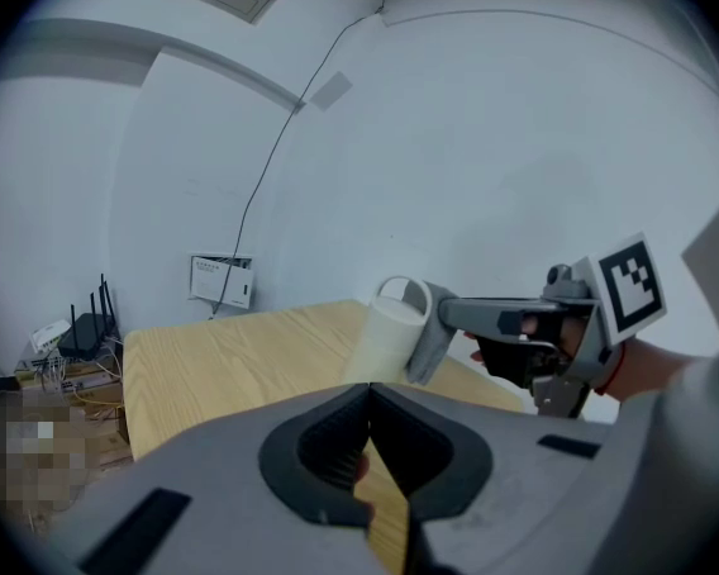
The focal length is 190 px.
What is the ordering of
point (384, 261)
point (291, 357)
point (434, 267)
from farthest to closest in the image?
point (384, 261), point (434, 267), point (291, 357)

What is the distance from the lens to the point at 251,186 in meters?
0.737

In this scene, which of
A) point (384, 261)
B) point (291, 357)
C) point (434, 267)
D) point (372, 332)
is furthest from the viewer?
point (384, 261)

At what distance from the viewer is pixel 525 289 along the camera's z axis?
372mm

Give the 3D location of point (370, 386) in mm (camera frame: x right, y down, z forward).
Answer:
(6, 58, 103)

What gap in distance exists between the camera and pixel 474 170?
415 mm

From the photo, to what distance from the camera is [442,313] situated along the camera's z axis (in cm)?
17.1

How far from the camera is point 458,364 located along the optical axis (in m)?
0.470

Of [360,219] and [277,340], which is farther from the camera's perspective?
[360,219]

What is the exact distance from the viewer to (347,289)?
2.295 ft

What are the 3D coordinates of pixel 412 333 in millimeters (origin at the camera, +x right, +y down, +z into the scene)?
(45, 40, 159)

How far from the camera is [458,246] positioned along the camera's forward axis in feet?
1.524

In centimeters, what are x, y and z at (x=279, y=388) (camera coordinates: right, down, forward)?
(-11.6, 14.6, 24.7)

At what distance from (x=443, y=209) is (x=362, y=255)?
0.298 metres

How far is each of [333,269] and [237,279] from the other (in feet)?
1.500

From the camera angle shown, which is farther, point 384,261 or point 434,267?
point 384,261

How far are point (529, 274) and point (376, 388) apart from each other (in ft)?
1.591

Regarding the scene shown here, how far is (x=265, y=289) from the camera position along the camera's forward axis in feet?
3.200

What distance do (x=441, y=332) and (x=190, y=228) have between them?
94.5cm

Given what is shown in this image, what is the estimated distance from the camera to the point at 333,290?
29.14 inches

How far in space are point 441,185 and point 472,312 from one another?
47.1cm

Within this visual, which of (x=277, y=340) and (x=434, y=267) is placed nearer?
(x=277, y=340)

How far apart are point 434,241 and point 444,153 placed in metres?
0.264
